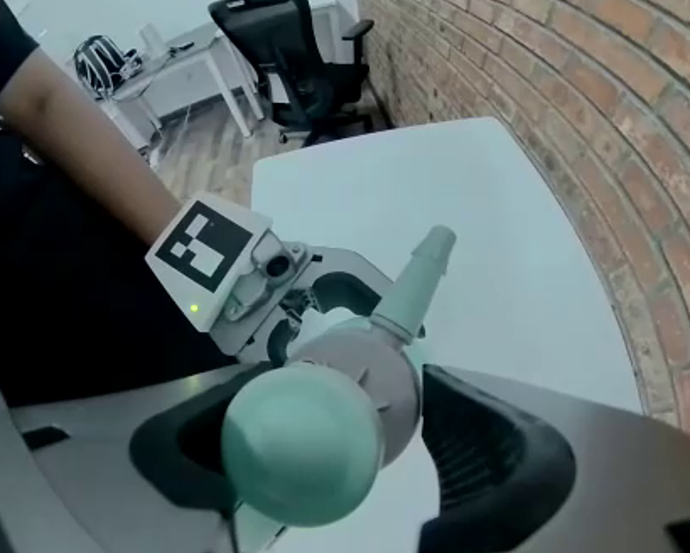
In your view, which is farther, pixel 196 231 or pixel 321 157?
pixel 321 157

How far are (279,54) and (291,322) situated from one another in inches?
47.64

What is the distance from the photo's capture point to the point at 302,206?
0.479 metres

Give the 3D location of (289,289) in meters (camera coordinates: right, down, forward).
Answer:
(-0.044, 0.010, 0.202)

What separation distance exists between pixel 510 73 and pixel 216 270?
2.150ft

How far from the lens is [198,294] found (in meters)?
0.171

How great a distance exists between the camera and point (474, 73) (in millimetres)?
503

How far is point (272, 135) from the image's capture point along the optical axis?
5.427 feet

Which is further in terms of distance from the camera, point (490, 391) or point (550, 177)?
point (550, 177)

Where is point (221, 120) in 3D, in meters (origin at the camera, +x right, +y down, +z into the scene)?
(-1.091, -1.338, 1.859)

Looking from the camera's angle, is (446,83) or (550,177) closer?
(550,177)

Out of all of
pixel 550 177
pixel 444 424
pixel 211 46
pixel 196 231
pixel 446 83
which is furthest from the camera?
pixel 211 46

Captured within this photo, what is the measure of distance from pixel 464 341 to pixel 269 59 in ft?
4.299

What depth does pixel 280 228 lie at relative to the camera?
18.44 inches

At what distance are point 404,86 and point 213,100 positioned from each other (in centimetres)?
199.1

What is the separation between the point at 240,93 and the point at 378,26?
1.441 meters

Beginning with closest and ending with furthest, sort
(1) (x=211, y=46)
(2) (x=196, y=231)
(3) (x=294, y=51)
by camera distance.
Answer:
(2) (x=196, y=231) < (3) (x=294, y=51) < (1) (x=211, y=46)

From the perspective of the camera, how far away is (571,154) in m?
0.330

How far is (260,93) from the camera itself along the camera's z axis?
111.7 cm

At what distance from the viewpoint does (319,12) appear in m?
1.122

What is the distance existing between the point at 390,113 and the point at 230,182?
1.128 metres

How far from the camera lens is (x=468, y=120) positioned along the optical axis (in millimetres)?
503

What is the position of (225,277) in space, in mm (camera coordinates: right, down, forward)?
(-87, 2, 178)
